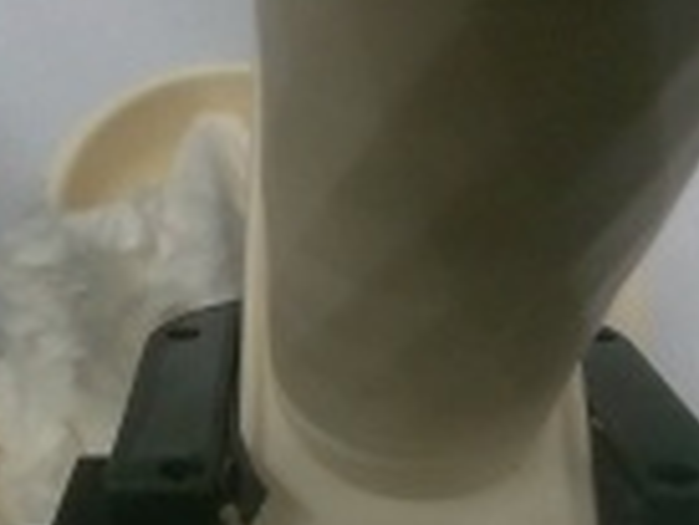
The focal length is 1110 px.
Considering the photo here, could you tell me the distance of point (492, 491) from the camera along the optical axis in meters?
0.082

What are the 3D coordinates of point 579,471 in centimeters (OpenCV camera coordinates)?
(1.7, 1.6, 8.3)

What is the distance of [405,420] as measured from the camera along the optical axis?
0.074 meters

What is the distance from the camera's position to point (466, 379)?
0.228 ft

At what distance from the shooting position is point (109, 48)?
0.221 metres

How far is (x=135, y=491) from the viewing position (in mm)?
77

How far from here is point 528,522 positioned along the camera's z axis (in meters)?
0.080

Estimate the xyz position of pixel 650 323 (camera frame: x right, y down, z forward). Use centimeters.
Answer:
(5.3, 1.1, 20.0)

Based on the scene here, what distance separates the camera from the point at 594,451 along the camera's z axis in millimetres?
87

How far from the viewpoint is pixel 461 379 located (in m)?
0.070

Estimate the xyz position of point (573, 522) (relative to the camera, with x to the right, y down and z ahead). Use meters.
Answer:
(0.016, 0.019, 0.081)

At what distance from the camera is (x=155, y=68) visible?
21.9cm
